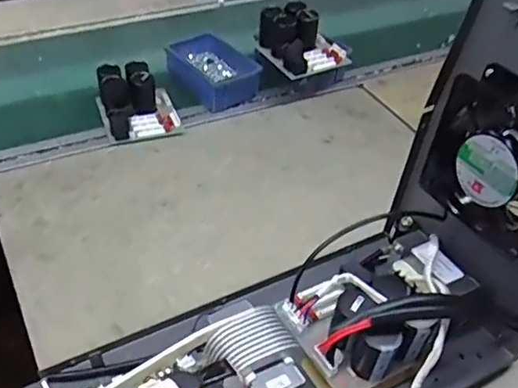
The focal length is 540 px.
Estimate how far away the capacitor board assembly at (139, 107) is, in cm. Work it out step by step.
Edge pixels: (97, 104), (173, 105)
Actual size ≈ 11.1 cm
Size in the image = sqrt((173 - 97)^2 + (105 - 104)^2) = 76 px
Distance from the camera = focal length * actual size / size in the image = 540 * 11.1 / 76 = 78.9 cm
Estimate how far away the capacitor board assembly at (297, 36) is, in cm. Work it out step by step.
Edge pixels: (256, 50), (347, 51)
Actual size ≈ 14.1 cm
Size in the image = sqrt((347 - 256)^2 + (51 - 50)^2) = 91 px
Distance from the camera = focal length * actual size / size in the image = 540 * 14.1 / 91 = 83.7 cm
